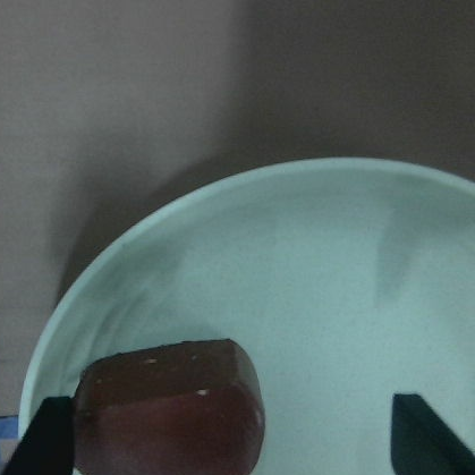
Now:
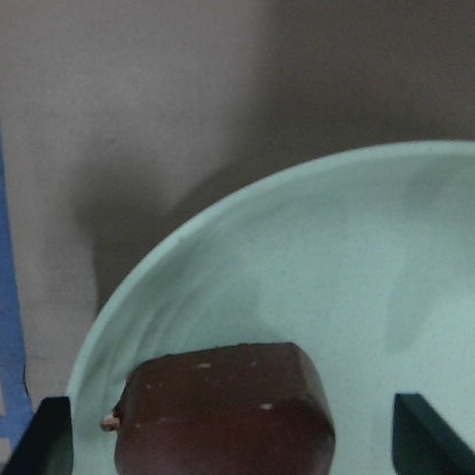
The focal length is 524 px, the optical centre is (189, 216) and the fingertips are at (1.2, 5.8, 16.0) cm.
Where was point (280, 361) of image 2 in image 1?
[218, 354]
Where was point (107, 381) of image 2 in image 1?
[62, 379]
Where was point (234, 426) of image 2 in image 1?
[174, 411]
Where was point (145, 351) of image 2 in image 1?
[98, 351]
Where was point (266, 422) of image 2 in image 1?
[203, 406]
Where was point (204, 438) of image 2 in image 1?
[147, 423]
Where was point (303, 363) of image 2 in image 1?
[238, 355]
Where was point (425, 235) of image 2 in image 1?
[343, 241]
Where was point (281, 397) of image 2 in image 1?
[216, 384]
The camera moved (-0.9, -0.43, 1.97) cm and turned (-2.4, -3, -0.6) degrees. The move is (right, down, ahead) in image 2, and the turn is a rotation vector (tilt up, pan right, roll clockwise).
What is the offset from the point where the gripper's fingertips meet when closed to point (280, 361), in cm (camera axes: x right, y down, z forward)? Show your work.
Match in image 1: (218, 354)
Lens distortion: small
With the camera's turn undone = (218, 354) rotated by (2.4, 3, 0.6) degrees = (244, 332)
Disparity in x = 244 − 280 = -36 px
Pixels from centre = 244 − 189 = 55 px
Depth = (focal length × move right − pixels from centre × move ahead) / disparity = (524 × (-0.9) − 55 × 1.97) / (-36) = (-471.6 − 108.35) / (-36) = -579.95 / (-36) = 16.1 cm
Right of the camera = (x − centre x) × depth / focal length = (280 − 189) × 16.1 / 524 = 2.8 cm
Down from the camera = (y − centre y) × depth / focal length = (361 − 216) × 16.1 / 524 = 4.5 cm
Offset = (right, down, depth) − fingertips = (2.8, 4.5, 16.1) − (1.2, 5.8, 16.0) = (1.6, -1.3, 0.1) cm
Would the fingertips close on that exact spot? maybe
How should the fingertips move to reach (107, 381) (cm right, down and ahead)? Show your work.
Match in image 1: (62, 379)
Lens distortion: small
With the camera's turn undone = (62, 379) rotated by (2.4, 3, 0.6) degrees = (90, 352)
Disparity in y = 352 − 381 = -29 px
Pixels from centre = 352 − 216 = 136 px
Depth = (focal length × move down − pixels from centre × move ahead) / disparity = (524 × (-0.43) − 136 × 1.97) / (-29) = (-225.32 − 267.92) / (-29) = -493.24 / (-29) = 17.0 cm
Right of the camera = (x − centre x) × depth / focal length = (107 − 189) × 17.0 / 524 = -2.7 cm
Down from the camera = (y − centre y) × depth / focal length = (381 − 216) × 17.0 / 524 = 5.4 cm
Offset = (right, down, depth) − fingertips = (-2.7, 5.4, 17.0) − (1.2, 5.8, 16.0) = (-3.9, -0.4, 1.0) cm
Would the fingertips close on that exact spot? maybe
